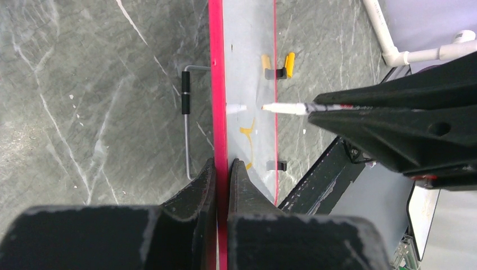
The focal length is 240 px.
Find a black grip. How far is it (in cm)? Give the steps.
Location: (186, 74)
Opposite edges: (185, 71), (185, 114)
Size in pixels = 114 − 71 = 43 px
Actual size ≈ 5.5 cm
Depth = focal length × actual size ÷ size in pixels = 240 × 5.5 ÷ 43 = 30.7 cm
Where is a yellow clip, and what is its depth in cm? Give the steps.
Location: (290, 57)
Opposite edges: (288, 76), (290, 52)
Size in pixels = √((290 − 288)² + (76 − 52)²) = 24 px
Actual size ≈ 4.3 cm
Depth = focal length × actual size ÷ size in pixels = 240 × 4.3 ÷ 24 = 43.0 cm
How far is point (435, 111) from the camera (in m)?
0.130
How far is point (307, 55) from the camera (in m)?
0.451
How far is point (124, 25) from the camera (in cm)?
27.1
